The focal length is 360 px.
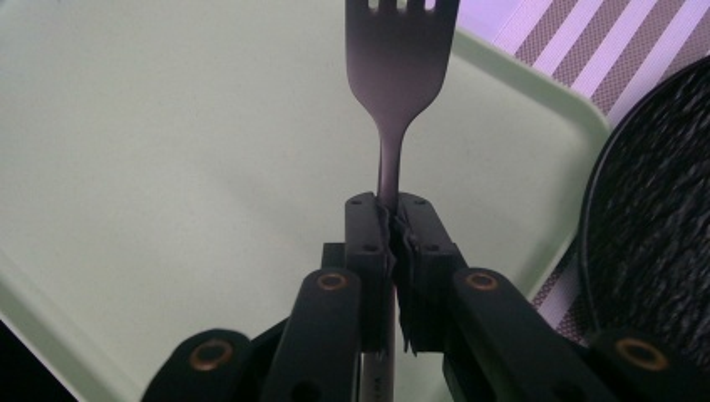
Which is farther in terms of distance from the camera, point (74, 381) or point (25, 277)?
point (25, 277)

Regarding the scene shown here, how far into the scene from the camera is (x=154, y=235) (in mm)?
205

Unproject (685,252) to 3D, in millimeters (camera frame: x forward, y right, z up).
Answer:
(159, 146, -22)

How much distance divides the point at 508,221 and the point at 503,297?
12.4 cm

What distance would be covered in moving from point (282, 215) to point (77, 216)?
0.126 m

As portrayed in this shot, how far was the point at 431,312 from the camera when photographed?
3.09 inches

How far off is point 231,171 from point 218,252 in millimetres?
45

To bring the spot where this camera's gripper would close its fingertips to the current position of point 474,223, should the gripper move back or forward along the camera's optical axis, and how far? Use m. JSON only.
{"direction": "forward", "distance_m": 0.070}

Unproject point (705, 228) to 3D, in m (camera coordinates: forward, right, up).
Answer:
(0.160, 0.156, -0.012)

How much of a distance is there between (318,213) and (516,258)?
0.335 feet

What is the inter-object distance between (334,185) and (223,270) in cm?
7.6

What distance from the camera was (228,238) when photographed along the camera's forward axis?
19.9 centimetres

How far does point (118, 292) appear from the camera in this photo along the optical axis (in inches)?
7.95

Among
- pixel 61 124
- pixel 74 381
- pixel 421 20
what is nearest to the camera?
pixel 421 20

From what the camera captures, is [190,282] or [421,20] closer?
[421,20]

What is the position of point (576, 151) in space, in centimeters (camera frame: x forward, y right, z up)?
(18.2, 11.2, 2.5)

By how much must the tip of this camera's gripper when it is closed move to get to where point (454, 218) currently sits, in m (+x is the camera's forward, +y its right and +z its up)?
(0.072, 0.042, 0.000)

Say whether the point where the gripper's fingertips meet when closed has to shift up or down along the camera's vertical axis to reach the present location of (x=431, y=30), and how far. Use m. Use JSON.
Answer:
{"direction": "up", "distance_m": 0.052}

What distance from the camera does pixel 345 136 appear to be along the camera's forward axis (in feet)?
0.657

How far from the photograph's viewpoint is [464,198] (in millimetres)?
185

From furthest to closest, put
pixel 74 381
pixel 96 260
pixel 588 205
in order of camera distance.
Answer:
pixel 96 260 > pixel 74 381 > pixel 588 205

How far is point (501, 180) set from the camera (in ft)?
0.605

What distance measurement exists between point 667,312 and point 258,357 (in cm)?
17.8

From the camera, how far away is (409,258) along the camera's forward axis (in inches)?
3.20

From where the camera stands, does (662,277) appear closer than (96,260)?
Yes

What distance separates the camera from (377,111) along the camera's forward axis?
10.1 cm

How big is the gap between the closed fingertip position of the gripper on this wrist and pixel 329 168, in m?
0.093
